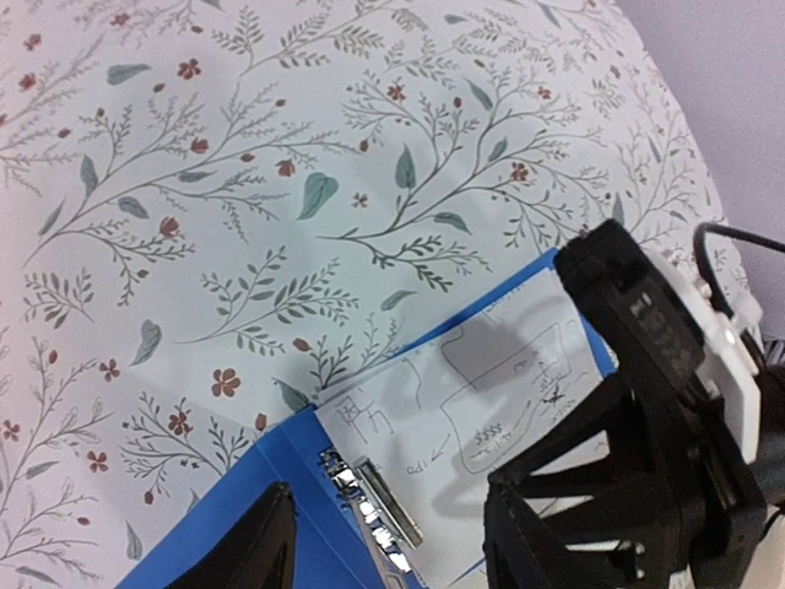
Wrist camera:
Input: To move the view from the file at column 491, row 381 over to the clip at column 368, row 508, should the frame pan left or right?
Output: left
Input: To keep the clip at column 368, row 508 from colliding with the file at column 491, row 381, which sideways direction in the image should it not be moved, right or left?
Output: right
